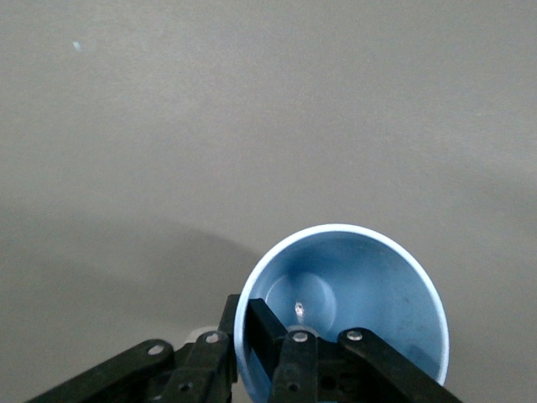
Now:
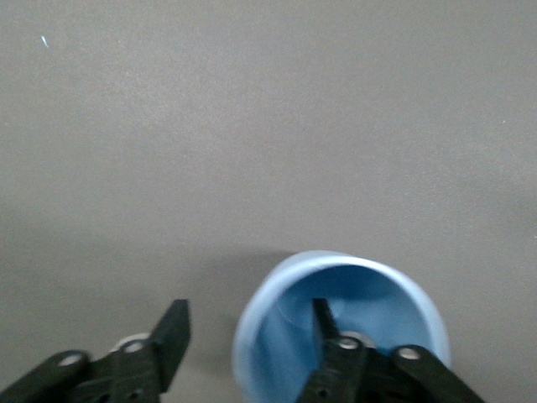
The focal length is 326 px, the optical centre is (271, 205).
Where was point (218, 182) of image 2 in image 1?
[233, 169]
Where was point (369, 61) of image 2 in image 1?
[363, 61]
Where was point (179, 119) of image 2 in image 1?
[197, 115]
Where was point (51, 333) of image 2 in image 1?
[97, 297]
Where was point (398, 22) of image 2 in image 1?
[389, 25]
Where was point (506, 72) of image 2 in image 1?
[482, 70]
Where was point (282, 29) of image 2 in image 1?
[286, 33]
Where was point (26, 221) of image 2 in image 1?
[70, 205]
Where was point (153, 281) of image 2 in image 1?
[180, 254]
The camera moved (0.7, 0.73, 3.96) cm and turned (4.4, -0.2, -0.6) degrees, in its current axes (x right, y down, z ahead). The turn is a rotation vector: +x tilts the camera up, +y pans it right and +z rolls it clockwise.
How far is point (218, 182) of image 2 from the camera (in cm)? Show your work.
Match in image 1: (233, 169)
Lens distortion: small
Without the rotation = (233, 169) rotated by (-4.4, 0.2, 0.6) degrees = (235, 194)
Disparity in x = 235 - 218 = 17 px
Pixels from centre = 235 - 271 = -36 px
Depth = (focal length * move right - pixels from centre * move ahead) / disparity = (326 * 0.7 - (-36) * 3.96) / 17 = (228.2 - (-142.56)) / 17 = 370.76 / 17 = 21.8 cm
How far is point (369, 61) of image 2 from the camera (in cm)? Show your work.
Match in image 1: (363, 61)
Lens distortion: small
Without the rotation = (363, 61) rotated by (-4.4, 0.2, 0.6) degrees = (363, 91)
Disparity in y = 91 - 61 = 30 px
Pixels from centre = 91 - 205 = -114 px
Depth = (focal length * move down - pixels from centre * move ahead) / disparity = (326 * 0.73 - (-114) * 3.96) / 30 = (237.98 - (-451.44)) / 30 = 689.42 / 30 = 23.0 cm
